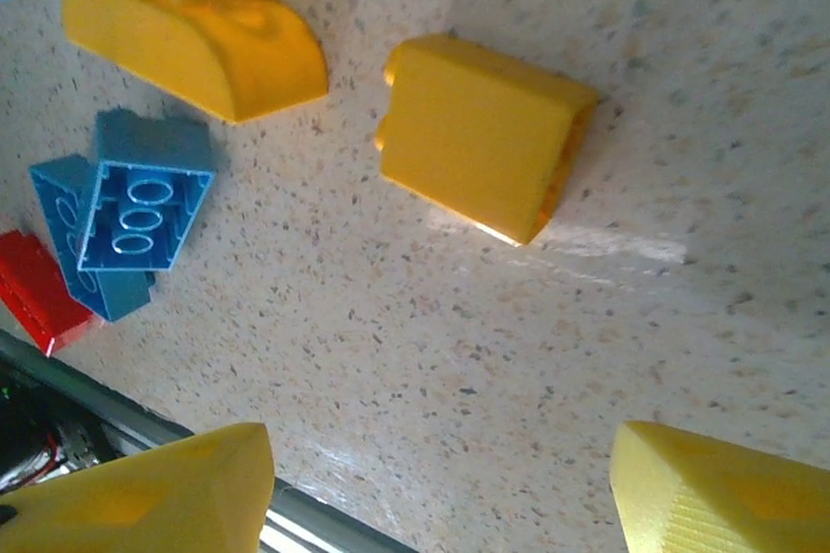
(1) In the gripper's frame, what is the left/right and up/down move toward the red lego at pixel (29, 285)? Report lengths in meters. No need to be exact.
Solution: left: 0.22 meters, down: 0.07 meters
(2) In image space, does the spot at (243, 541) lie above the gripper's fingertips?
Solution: no
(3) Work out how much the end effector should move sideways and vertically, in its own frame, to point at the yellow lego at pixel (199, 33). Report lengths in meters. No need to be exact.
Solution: left: 0.05 meters, up: 0.06 meters
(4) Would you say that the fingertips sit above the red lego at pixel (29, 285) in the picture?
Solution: no
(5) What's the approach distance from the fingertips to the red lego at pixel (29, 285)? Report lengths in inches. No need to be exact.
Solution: 7 inches
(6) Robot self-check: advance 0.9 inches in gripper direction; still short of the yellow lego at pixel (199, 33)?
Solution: yes
